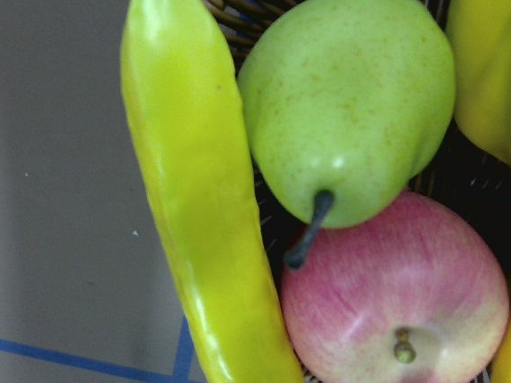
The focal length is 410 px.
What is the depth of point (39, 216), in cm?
22.4
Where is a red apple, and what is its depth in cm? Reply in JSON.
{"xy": [395, 298], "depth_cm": 12.9}
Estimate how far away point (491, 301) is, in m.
0.131
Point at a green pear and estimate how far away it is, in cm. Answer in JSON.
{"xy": [346, 83], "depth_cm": 10.9}
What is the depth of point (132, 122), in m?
0.116
